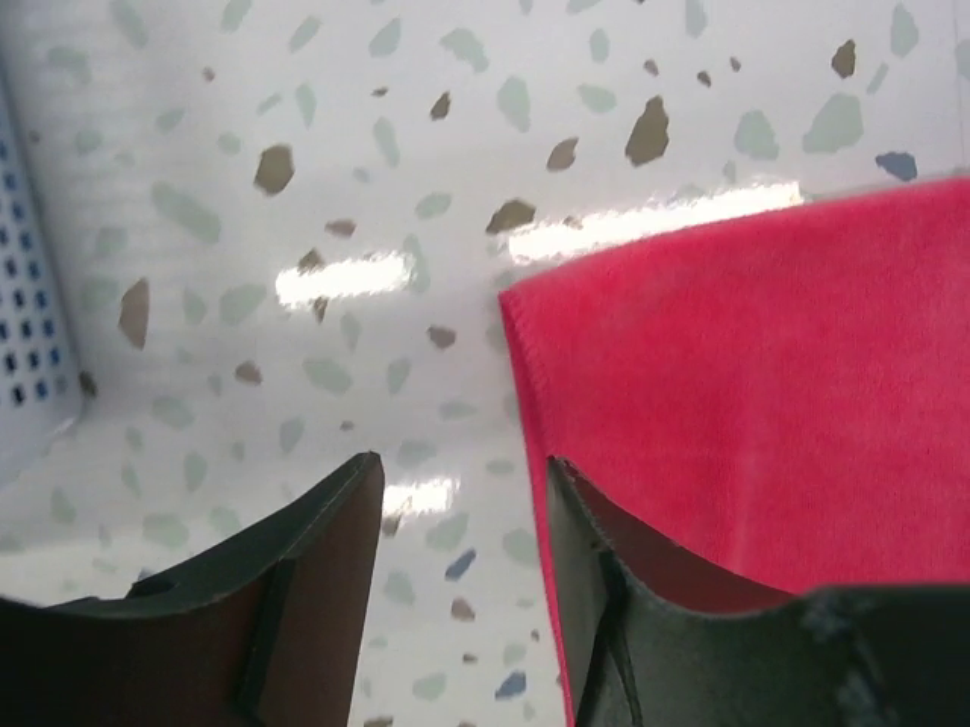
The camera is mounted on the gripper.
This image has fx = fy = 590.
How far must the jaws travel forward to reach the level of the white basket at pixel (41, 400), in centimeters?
4.5 cm
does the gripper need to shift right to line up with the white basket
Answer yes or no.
no
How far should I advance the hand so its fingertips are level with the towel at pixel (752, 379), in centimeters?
6.4 cm
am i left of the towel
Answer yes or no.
yes
